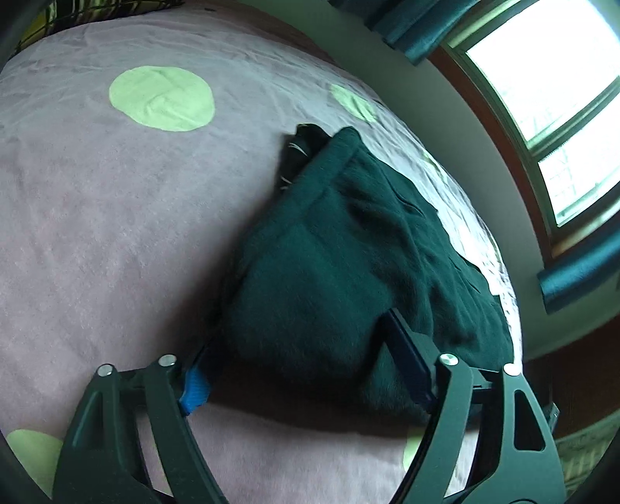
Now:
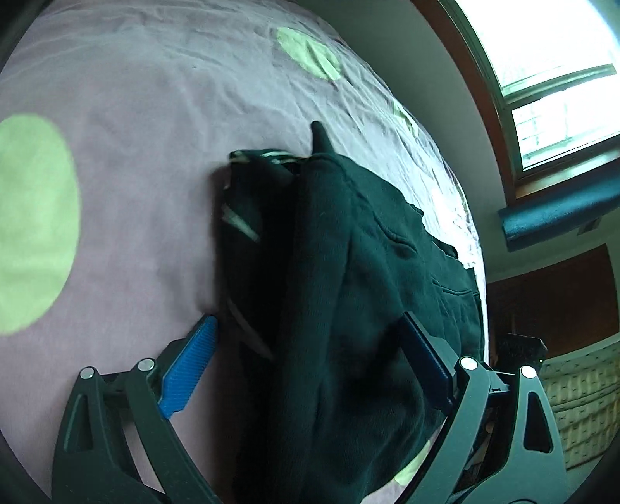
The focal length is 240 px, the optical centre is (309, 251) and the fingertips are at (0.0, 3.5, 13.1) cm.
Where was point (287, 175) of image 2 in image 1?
[323, 137]
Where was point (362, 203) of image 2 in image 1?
[366, 162]
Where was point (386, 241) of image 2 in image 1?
[391, 199]
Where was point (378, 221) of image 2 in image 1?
[386, 180]
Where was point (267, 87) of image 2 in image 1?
[322, 113]
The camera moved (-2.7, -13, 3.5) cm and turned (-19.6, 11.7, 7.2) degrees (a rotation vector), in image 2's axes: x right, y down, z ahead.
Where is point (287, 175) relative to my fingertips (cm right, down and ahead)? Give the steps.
Match in image 1: (323, 137)
Lens distortion: too large to triangulate
Depth by eye ≈ 11.8 cm
Right of the camera ≈ -1.1 cm
Down from the camera ≈ -3.9 cm
From the fingertips = (right, down, depth) - fingertips = (-1.1, -3.9, 11.8) - (0.0, 3.5, 13.1) = (-1.1, -7.4, -1.3) cm
Is that point where the fingertips would close? no
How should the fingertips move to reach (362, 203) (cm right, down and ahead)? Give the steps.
Match in image 1: (366, 162)
Lens distortion: too large to triangulate
Depth by eye ≈ 13.9 cm
Right of the camera = (x - centre x) · depth / focal length = (362 - 309) · 13.9 / 240 = 3.1 cm
Down from the camera = (y - centre y) · depth / focal length = (203 - 251) · 13.9 / 240 = -2.8 cm
From the fingertips = (right, down, depth) - fingertips = (3.1, -2.8, 13.9) - (0.0, 3.5, 13.1) = (3.1, -6.3, 0.8) cm
Is that point where the fingertips would close? no
